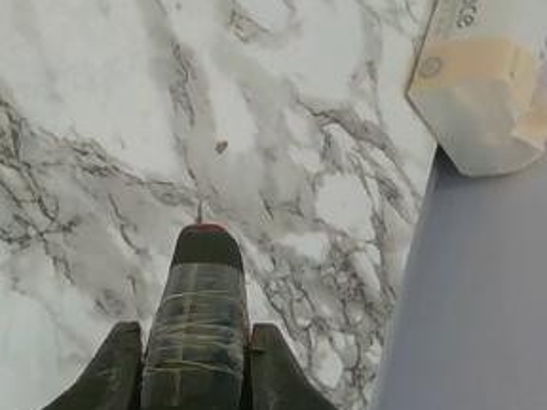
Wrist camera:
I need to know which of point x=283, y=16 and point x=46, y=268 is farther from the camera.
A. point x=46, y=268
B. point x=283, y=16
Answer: B. point x=283, y=16
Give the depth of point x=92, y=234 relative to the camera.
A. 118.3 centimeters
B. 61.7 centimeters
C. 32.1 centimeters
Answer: C. 32.1 centimeters
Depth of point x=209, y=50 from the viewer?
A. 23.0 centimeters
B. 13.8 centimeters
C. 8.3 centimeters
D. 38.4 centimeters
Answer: D. 38.4 centimeters
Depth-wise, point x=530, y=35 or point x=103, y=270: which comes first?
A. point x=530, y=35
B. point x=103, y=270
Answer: B. point x=103, y=270
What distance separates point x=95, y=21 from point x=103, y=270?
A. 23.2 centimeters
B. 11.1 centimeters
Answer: B. 11.1 centimeters
